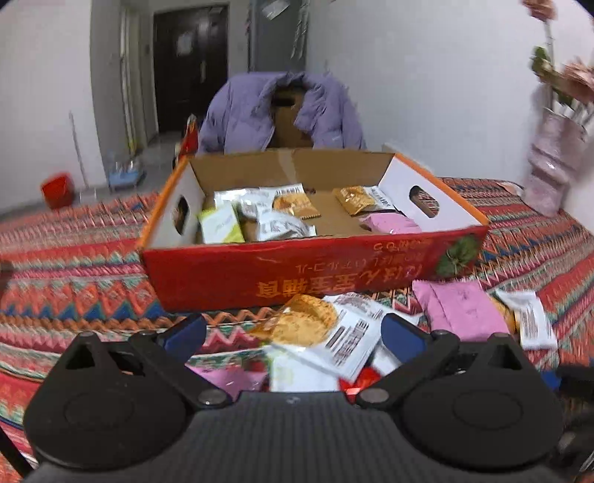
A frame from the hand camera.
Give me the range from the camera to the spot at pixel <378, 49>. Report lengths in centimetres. 118 cm.
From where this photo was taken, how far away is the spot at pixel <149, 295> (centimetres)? 24 cm.
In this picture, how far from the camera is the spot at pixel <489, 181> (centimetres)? 56 cm.
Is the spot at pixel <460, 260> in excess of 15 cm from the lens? Yes.
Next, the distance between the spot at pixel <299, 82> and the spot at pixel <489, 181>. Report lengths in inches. 28 in.
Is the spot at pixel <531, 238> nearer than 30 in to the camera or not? Yes.
